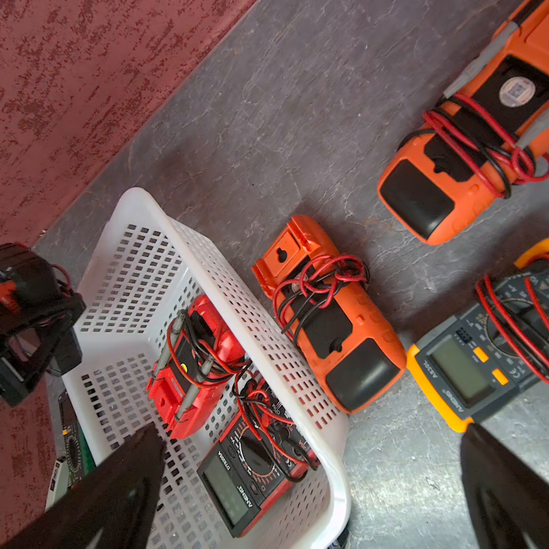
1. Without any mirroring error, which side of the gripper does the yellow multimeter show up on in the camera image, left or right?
right
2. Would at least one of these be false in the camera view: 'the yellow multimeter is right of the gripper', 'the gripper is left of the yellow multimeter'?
no
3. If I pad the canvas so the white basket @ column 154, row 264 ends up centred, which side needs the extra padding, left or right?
left
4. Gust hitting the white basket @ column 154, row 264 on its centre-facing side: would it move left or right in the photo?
left
